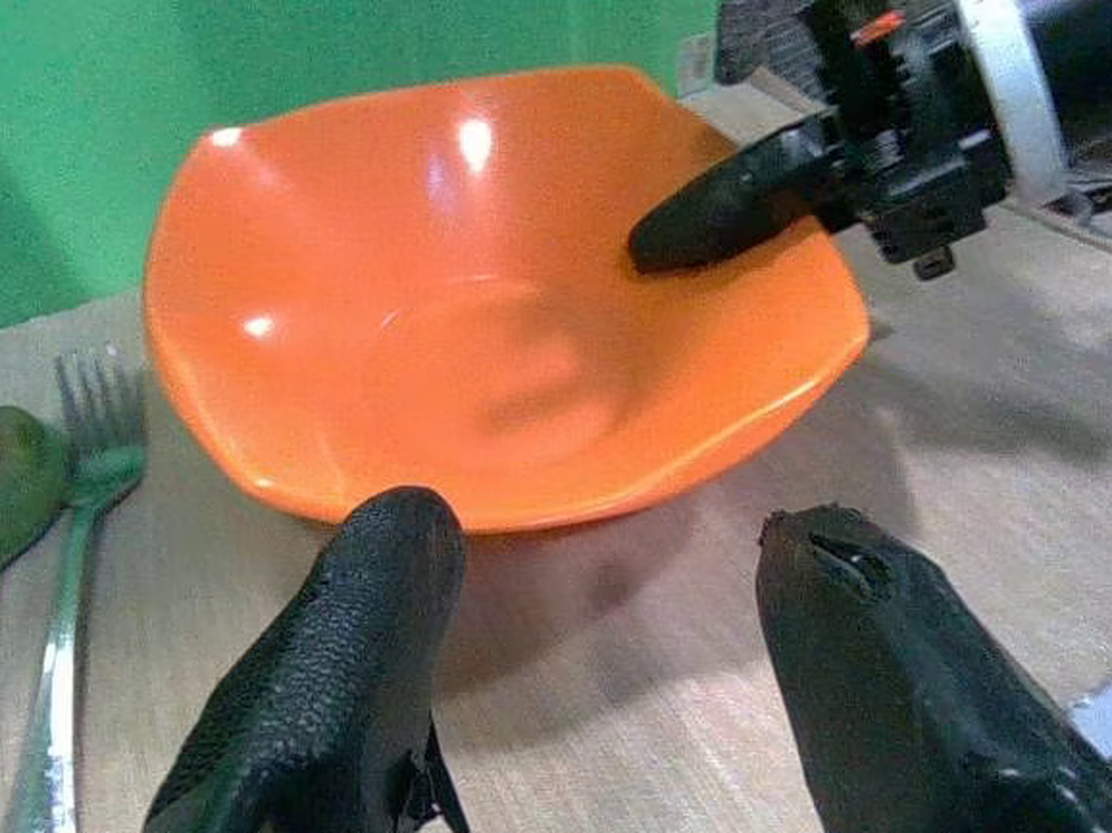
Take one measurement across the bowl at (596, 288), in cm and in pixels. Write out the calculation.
Actual size ~ 18.4 cm
Edge pixels: (152, 357), (837, 252)
Size in pixels = sqrt((837 - 152)**2 + (357 - 252)**2) = 693 px
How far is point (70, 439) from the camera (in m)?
0.279
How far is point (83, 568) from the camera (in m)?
0.239
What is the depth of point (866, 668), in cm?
7.1
